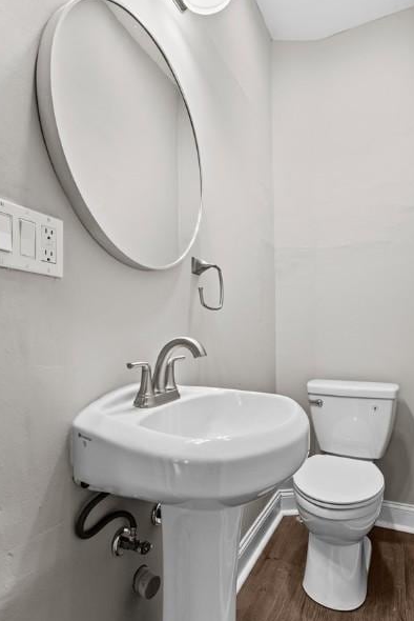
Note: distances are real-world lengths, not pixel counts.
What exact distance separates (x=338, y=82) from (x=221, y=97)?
0.92 m

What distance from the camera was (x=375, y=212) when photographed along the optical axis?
2020 mm

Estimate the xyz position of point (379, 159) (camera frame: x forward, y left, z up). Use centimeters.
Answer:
(203, -89, 77)

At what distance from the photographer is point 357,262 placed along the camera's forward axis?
203cm

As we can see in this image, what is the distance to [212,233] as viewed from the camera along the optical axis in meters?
1.45

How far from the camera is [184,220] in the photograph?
1232 millimetres

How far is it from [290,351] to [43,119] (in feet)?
5.54

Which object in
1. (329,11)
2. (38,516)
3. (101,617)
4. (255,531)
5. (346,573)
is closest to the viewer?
(38,516)

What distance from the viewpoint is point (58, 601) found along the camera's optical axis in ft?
2.35

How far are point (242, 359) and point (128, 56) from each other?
3.73ft

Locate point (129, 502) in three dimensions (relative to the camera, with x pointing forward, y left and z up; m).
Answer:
(0.93, 0.19, -0.48)

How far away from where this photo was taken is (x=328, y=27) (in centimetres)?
213

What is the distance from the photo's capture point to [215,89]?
5.06 ft

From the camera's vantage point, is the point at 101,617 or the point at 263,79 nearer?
the point at 101,617

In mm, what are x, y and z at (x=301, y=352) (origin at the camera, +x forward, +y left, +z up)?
(2113, -516, -231)

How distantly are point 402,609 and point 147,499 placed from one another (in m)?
1.28

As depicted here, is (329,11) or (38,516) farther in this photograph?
(329,11)

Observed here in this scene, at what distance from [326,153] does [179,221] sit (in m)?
1.31

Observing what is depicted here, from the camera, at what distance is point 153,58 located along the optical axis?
1.11 metres

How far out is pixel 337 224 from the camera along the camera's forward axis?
209 cm

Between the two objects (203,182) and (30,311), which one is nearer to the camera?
(30,311)

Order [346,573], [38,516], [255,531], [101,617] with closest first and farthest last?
[38,516]
[101,617]
[346,573]
[255,531]

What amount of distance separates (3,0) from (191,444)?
81cm
